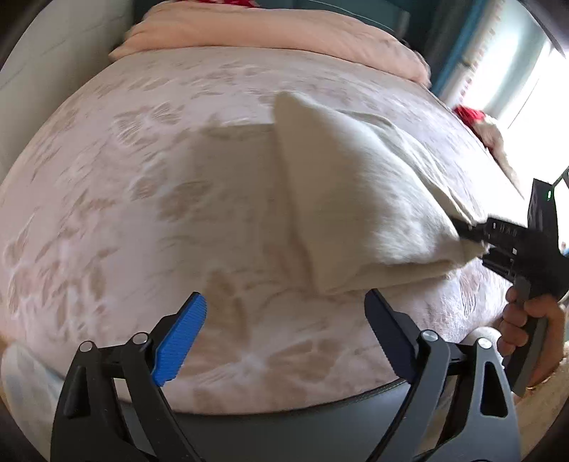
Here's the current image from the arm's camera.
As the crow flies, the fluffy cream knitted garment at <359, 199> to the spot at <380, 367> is 16.6 cm.
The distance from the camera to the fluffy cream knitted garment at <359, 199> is 18.2 cm.
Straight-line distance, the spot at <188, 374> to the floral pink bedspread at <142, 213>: 16.7 cm.
